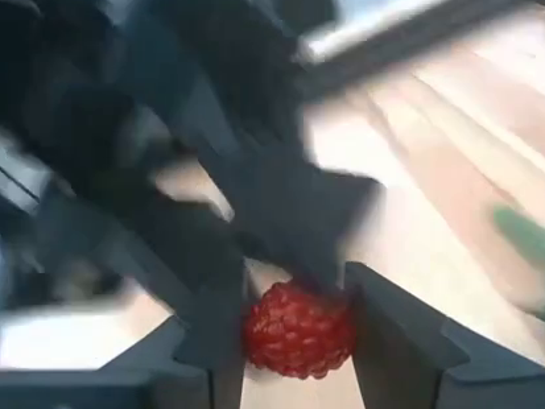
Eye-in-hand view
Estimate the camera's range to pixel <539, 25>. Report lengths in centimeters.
42.7 centimeters.

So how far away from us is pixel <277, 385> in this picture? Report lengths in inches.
Roughly 11.0 inches from the viewpoint.

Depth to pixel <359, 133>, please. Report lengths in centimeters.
Pixel <359, 133> sits about 42.6 centimeters away.

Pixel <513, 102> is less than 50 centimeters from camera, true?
yes

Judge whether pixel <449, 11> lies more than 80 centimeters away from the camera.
no

